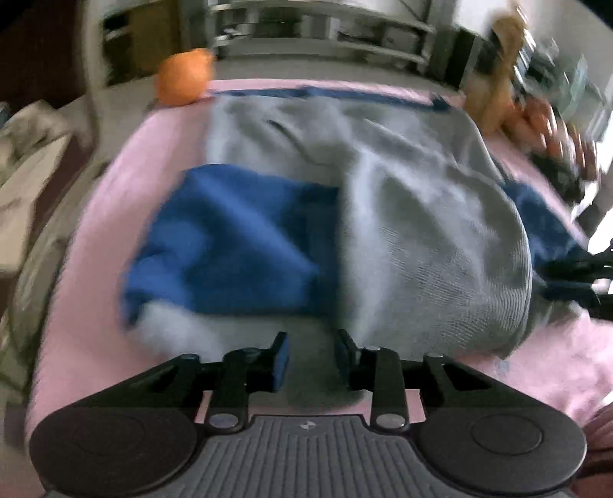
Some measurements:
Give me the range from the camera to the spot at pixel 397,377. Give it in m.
It's 0.080 meters away.
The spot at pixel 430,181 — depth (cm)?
It's 27.6 centimeters away.
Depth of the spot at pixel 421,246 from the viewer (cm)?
Somewhere near 21.1 centimeters.
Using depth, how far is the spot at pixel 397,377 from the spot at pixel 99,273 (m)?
Close to 0.243 meters.
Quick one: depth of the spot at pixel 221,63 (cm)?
I'd say 163.7 centimeters.
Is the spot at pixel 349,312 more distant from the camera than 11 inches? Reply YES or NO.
NO
